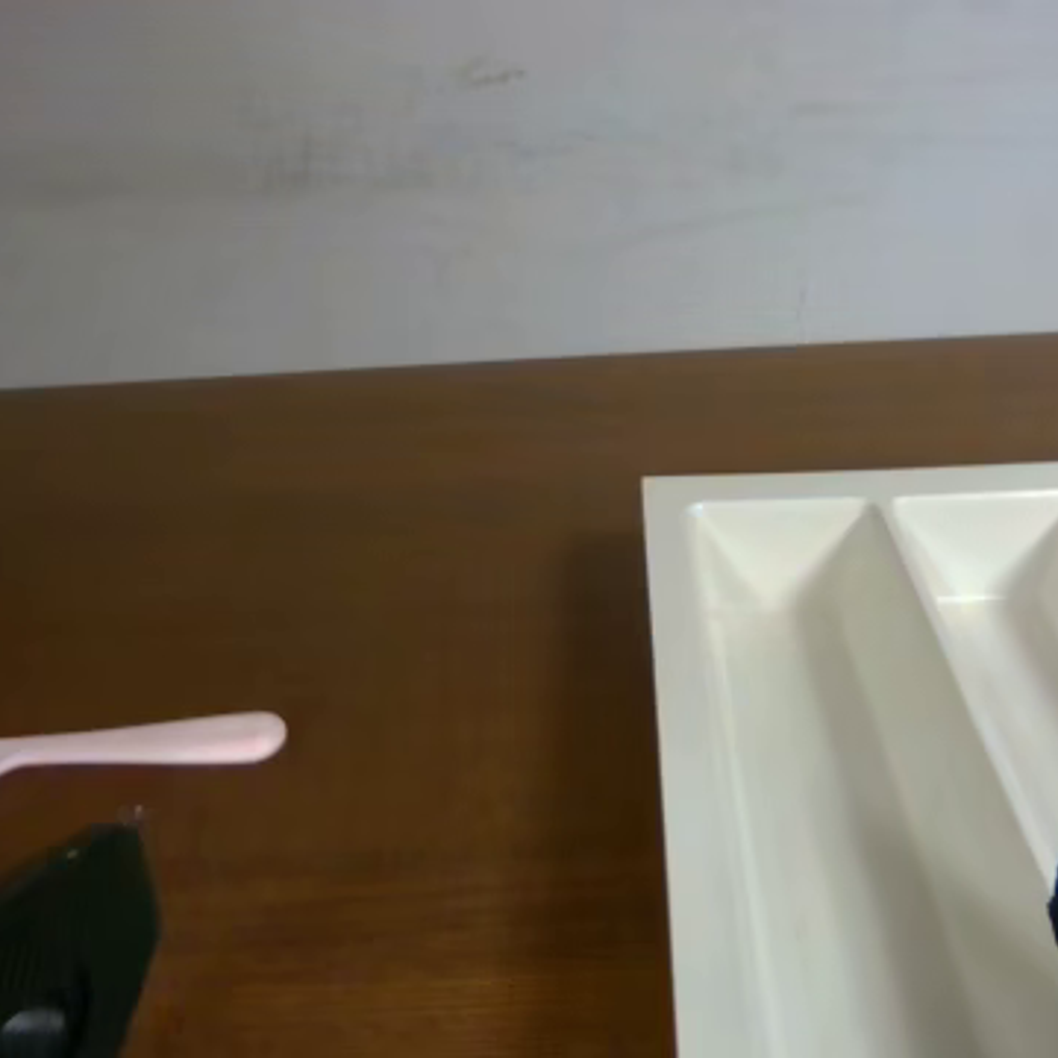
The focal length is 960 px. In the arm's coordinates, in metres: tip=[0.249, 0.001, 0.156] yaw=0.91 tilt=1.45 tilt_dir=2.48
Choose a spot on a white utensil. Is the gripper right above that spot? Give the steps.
White utensil: pixel (218, 739)
Going straight down, the gripper lands: below the image
Error right in the image: about -0.146 m
Error up in the image: about 0.184 m
Image right, in the arm's axes = (cos(yaw), sin(yaw)) = (cos(0.91), sin(0.91)) = (0.614, 0.790)
Image up, in the arm's axes = (-sin(yaw), cos(yaw)) = (-0.790, 0.614)
Move = error right * image right + error up * image up = -0.146 * (0.614, 0.790) + 0.184 * (-0.790, 0.614) = (-0.235, -0.002) m
Target = tip + move = (0.249, 0.001) + (-0.235, -0.002) = (0.014, -0.001) m
Distance to move = sqrt((-0.235)^2 + (-0.002)^2) = 0.235 m
Lined up (within 0.02 m)? 0.235 >= 0.02, so no
